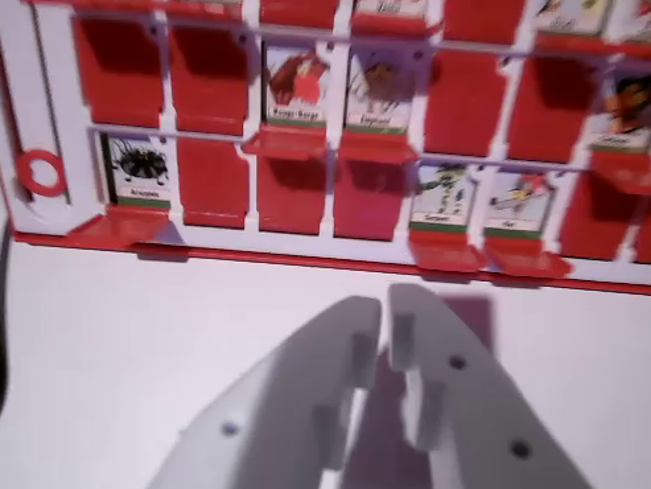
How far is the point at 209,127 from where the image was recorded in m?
0.177

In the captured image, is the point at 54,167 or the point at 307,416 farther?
the point at 54,167

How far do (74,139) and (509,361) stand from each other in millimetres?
199

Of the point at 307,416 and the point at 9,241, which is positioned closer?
the point at 307,416

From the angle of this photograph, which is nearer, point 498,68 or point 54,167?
point 498,68

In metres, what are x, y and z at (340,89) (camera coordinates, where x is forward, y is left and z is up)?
(0.173, -0.005, 0.058)

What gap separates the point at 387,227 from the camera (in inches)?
7.61

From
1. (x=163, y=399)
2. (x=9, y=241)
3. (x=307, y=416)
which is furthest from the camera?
(x=9, y=241)

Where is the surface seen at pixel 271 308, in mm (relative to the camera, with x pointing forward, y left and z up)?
(201, 24, -28)

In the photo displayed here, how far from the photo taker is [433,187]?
18.8cm

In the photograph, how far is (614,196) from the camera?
0.602 ft

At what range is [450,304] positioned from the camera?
0.203 meters

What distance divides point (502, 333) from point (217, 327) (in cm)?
12.4

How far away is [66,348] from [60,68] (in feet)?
0.364

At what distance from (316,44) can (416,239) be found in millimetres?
87

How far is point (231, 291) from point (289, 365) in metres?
0.112

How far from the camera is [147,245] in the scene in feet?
0.682

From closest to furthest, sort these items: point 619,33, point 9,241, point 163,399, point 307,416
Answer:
point 307,416 < point 619,33 < point 163,399 < point 9,241

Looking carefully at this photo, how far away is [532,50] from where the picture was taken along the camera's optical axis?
0.533 ft

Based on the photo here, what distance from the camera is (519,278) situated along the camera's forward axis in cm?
20.2

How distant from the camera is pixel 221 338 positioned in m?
0.195

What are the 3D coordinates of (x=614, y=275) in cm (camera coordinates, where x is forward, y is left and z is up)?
(19.9, -12.7, -1.4)

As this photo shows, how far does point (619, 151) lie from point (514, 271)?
6.2cm
